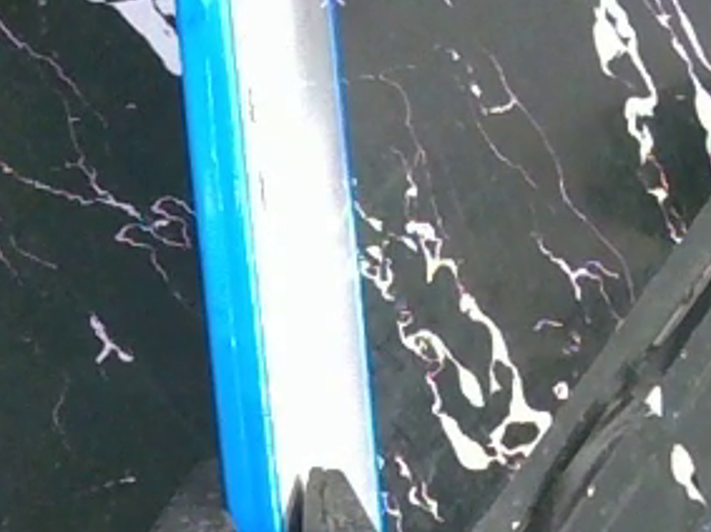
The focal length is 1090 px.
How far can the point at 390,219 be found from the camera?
1.112 feet

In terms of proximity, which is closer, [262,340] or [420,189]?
[262,340]

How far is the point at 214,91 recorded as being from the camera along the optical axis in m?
0.118

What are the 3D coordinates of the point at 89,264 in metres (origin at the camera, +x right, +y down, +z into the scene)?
(-0.068, 0.000, 0.276)

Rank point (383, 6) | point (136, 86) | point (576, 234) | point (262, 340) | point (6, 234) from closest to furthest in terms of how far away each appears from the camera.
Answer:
point (262, 340) → point (6, 234) → point (136, 86) → point (383, 6) → point (576, 234)

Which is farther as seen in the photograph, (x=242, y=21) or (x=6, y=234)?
(x=6, y=234)

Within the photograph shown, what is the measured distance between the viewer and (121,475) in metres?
0.277

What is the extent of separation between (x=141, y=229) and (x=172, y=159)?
21mm

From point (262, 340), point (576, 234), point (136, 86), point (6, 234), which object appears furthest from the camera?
point (576, 234)

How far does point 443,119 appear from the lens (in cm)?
35.3

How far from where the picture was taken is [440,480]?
34.4cm

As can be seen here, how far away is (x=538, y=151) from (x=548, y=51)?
0.035m

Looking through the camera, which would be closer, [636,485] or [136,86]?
[136,86]

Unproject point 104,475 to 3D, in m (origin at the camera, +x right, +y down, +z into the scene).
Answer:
(-0.065, 0.054, 0.274)

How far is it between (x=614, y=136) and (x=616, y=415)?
3.98 inches

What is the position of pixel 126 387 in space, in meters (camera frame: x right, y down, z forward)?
(-0.060, 0.032, 0.280)

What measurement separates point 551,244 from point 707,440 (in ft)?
0.378

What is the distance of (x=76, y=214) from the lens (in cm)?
27.5

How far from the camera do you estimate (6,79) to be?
10.49 inches

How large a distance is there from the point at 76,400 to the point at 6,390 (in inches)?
0.74

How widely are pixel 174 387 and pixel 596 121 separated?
0.193 m

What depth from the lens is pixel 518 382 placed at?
1.206ft

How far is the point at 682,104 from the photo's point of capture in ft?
1.412
